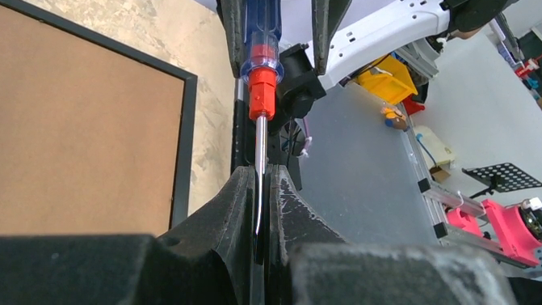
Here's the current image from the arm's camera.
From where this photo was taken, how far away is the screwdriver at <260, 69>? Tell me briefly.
The screwdriver at <260, 69> sits about 6.3 in away.

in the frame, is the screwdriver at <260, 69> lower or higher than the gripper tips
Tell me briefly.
In the frame, the screwdriver at <260, 69> appears higher than the gripper tips.

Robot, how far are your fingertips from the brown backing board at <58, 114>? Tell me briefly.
Roughly 12.9 in.

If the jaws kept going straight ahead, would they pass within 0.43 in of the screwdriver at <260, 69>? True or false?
false

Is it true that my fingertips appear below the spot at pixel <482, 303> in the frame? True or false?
False.

